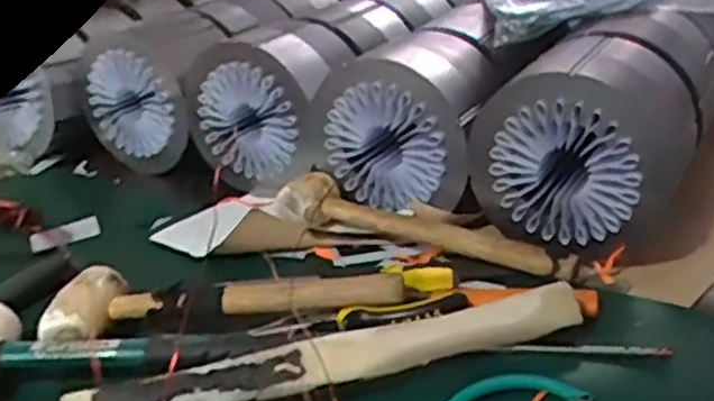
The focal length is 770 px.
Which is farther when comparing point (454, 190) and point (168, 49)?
point (168, 49)

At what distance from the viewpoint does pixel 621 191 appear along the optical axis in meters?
0.571

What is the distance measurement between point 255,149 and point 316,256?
0.498ft

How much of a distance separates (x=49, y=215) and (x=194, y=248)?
27.9cm

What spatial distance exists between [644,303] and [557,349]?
0.085 m

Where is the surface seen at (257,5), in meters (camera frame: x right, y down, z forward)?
(-0.124, -0.244, 0.965)

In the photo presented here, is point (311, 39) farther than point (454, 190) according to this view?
Yes

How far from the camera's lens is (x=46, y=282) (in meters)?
0.668

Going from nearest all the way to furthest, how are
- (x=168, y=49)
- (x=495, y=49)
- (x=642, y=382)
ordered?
1. (x=642, y=382)
2. (x=495, y=49)
3. (x=168, y=49)

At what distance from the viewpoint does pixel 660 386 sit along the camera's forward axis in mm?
470

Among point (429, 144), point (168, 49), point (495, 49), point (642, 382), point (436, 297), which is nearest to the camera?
point (642, 382)

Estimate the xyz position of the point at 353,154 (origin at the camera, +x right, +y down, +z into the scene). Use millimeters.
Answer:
(-3, -41, 692)

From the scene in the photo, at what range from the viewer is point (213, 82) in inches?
29.76

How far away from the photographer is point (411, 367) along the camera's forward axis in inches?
19.62

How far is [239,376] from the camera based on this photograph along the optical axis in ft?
1.539

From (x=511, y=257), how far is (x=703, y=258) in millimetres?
150

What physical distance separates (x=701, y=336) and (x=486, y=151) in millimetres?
211

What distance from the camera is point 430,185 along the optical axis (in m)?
0.663

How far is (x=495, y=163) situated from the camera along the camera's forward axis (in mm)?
615

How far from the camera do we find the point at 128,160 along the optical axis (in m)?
0.876

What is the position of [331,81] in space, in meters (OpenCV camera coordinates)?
(-0.022, -0.105, 0.679)

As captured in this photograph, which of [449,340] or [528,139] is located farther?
[528,139]
